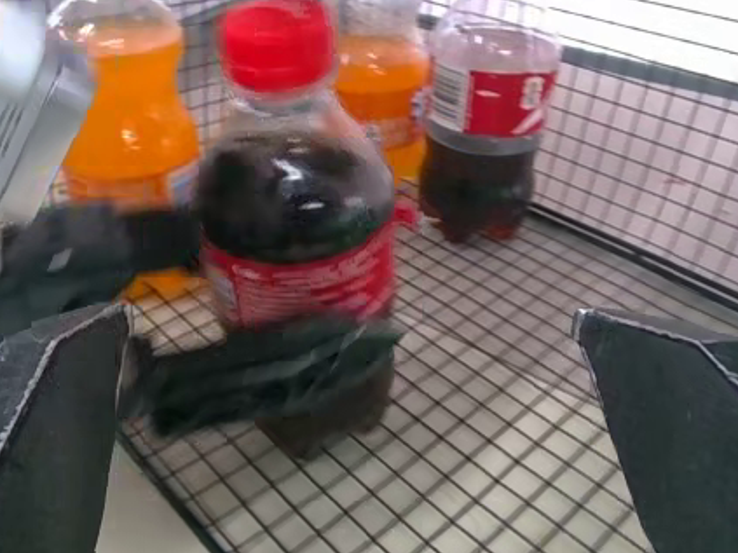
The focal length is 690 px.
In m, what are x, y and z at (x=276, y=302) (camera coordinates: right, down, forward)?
(-0.027, 0.008, 0.201)

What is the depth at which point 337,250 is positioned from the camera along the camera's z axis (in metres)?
0.20

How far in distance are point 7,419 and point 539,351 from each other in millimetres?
279

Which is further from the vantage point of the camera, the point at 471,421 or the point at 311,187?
the point at 471,421

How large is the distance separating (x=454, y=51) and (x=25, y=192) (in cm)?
22.6

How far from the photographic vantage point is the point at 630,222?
40.5 centimetres

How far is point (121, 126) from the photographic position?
27.2cm

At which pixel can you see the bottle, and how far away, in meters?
[295, 248], 0.193 meters

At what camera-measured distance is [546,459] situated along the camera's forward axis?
0.888ft

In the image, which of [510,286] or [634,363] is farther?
[510,286]

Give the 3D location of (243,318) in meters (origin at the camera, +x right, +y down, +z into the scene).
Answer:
(-0.038, 0.012, 0.206)

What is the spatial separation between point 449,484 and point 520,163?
0.17 m

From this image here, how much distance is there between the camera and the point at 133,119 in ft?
0.89

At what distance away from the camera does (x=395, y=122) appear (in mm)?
381

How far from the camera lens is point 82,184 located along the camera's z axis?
28.3 centimetres

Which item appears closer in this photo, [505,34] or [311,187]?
[311,187]

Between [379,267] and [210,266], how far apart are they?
2.02 inches

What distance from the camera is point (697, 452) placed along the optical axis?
0.267 feet
